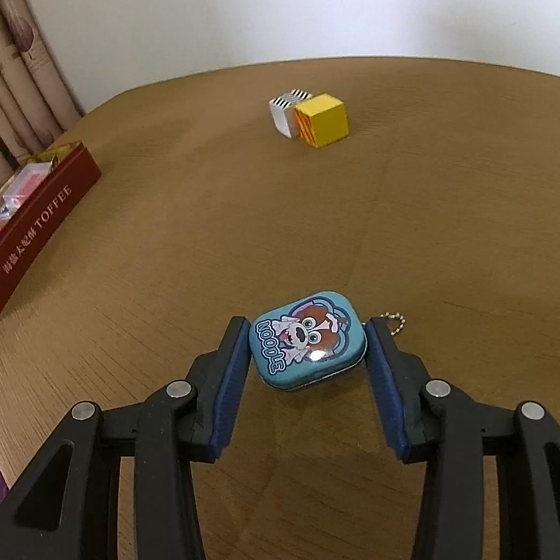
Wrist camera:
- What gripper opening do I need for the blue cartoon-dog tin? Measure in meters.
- 0.037 m
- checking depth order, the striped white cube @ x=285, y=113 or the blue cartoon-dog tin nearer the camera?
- The blue cartoon-dog tin
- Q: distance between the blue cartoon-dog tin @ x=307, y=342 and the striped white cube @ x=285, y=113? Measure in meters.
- 0.216 m
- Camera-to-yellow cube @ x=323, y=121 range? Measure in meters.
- 0.247 m
